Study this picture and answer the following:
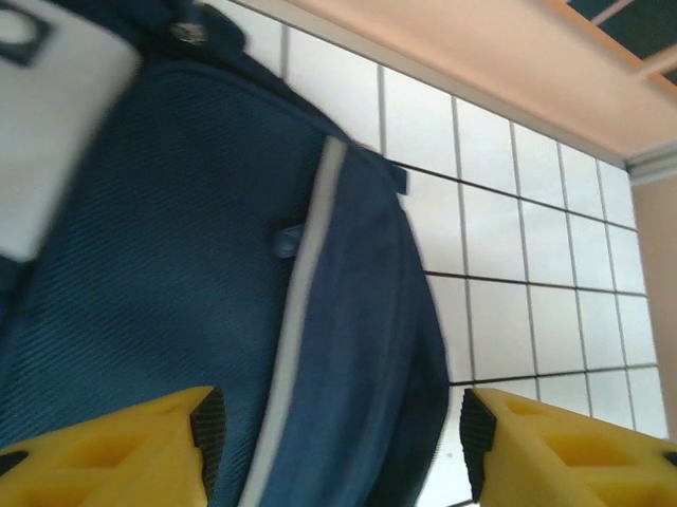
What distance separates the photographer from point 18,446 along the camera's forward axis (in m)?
0.066

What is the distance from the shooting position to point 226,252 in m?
0.203

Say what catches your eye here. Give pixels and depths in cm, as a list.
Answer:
- backpack (190, 264): 19.6 cm

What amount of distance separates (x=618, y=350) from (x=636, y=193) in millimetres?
312

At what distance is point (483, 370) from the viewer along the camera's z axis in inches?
15.77

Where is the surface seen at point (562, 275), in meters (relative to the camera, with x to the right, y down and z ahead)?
(0.273, 0.023, 0.504)

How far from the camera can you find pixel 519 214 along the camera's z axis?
1.566ft

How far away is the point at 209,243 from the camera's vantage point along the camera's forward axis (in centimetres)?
20.0

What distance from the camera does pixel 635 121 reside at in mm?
573

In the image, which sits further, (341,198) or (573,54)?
(573,54)

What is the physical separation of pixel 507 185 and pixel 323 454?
37.4 centimetres

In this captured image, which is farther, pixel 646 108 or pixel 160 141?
pixel 646 108

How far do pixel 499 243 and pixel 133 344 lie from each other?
379 millimetres

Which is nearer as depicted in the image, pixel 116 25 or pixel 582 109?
pixel 116 25

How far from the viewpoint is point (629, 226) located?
0.627 metres

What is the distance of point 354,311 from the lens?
0.236 metres

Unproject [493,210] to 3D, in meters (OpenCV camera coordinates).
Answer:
(0.170, -0.049, 0.452)

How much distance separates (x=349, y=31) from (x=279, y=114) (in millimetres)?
213
